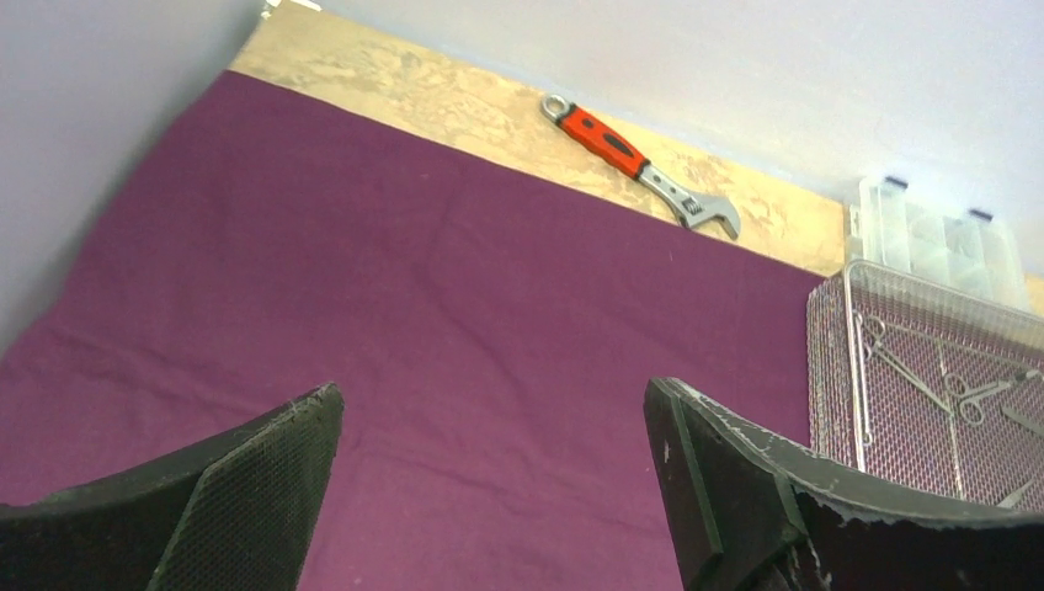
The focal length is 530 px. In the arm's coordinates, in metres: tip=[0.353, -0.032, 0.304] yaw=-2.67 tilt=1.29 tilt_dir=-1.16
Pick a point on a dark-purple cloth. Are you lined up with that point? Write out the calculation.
Dark-purple cloth: pixel (317, 251)
Where the gripper would land if lowered straight down: (434, 489)
Error right in the picture ≈ -0.117 m
Error up in the picture ≈ 0.190 m
Picture right, in the arm's axes = (cos(yaw), sin(yaw)) = (cos(-2.67), sin(-2.67)) = (-0.891, -0.454)
Picture up, in the arm's axes = (-sin(yaw), cos(yaw)) = (0.454, -0.891)
Move = error right · picture right + error up · picture up = -0.117 · (-0.891, -0.454) + 0.190 · (0.454, -0.891) = (0.191, -0.116) m
Target = tip + move = (0.353, -0.032) + (0.191, -0.116) = (0.544, -0.148) m
Length of the move = √(0.191² + (-0.116)²) = 0.223 m
Lined up (within 0.02 m)? 0.223 ≥ 0.02, so no
